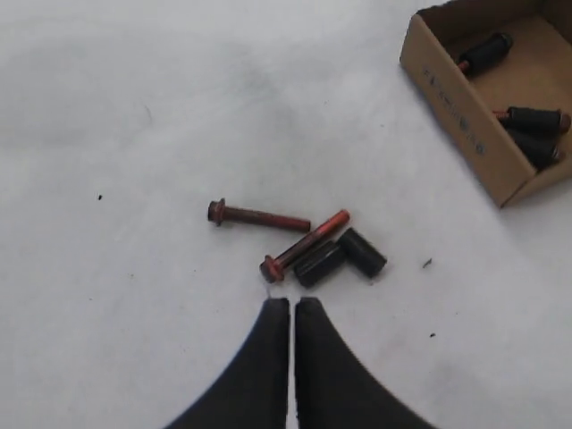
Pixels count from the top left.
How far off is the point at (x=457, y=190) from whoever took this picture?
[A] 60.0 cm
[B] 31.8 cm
[B] 31.8 cm
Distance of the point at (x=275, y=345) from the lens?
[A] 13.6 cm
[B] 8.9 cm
[B] 8.9 cm
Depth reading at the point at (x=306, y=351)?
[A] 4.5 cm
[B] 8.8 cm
[B] 8.8 cm
